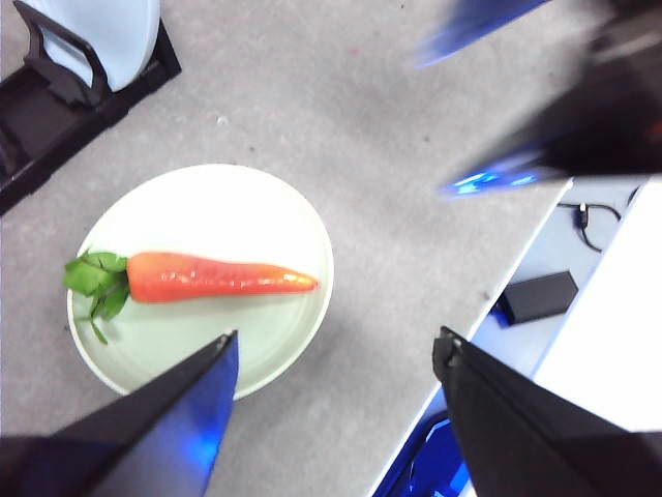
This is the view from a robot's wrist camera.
How far into the scene is the spot at pixel (131,56), counting from the camera? Answer in cm. Tell me briefly.

I'd say 41.8cm.

distance from camera to the spot at pixel (461,421)? Answer in cm. Tell me briefly.

Looks like 11.2cm.

Given the spot at pixel (184,376) and the spot at pixel (301,118), return the one farther from the camera. Tell me briefly.

The spot at pixel (301,118) sits farther back.

